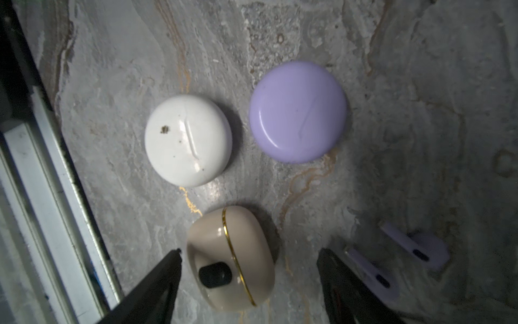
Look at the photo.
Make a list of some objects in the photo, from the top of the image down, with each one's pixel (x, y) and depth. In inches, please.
- purple wireless earbud: [429, 249]; 3.7 in
- beige earbud case: [230, 261]; 3.7 in
- purple wireless earbud: [380, 283]; 3.8 in

